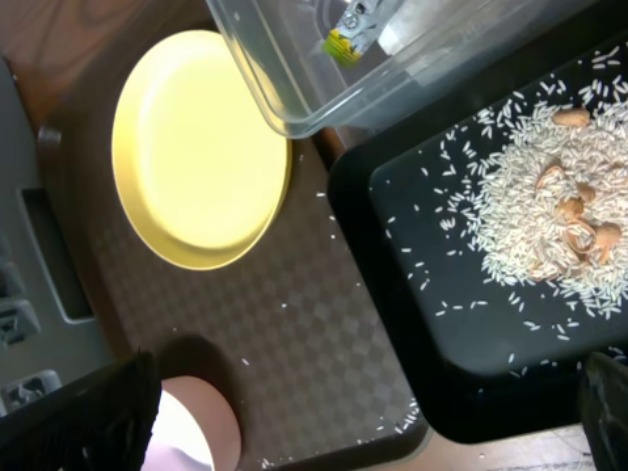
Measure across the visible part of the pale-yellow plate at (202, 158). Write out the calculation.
Physical size ~ 17.8 cm
Edges: (135, 66), (250, 247)
Size in pixels = sqrt((250 - 135)**2 + (247 - 66)**2) = 214 px
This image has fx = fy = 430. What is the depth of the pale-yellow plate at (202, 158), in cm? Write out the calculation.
Distance from the camera = focal length * physical size / size in pixels = 430 * 17.8 / 214 = 35.8 cm
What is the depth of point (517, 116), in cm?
24.7
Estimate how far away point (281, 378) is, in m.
0.343
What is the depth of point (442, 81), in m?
0.239
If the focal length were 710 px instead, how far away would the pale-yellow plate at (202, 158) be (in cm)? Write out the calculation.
Distance from the camera = focal length * physical size / size in pixels = 710 * 17.8 / 214 = 59.1 cm
